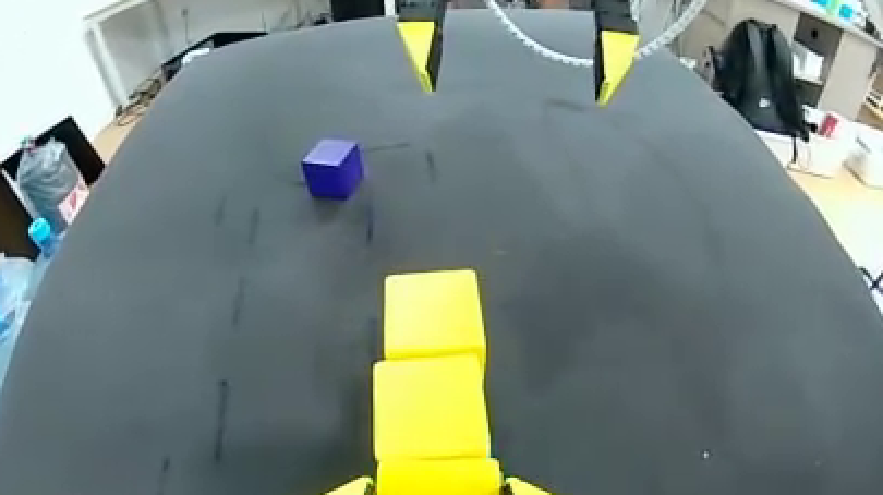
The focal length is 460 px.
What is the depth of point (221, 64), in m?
0.517
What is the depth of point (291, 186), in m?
0.328
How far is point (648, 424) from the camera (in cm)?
20.7
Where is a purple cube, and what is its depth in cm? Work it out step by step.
Pixel: (330, 164)
Edge pixels: (301, 168), (363, 168)
Apparent span = 363 - 301 = 62 px
Physical span ≈ 4.3 cm
Distance from the camera = focal length · physical span / apparent span = 460 · 4.3 / 62 = 31.9 cm
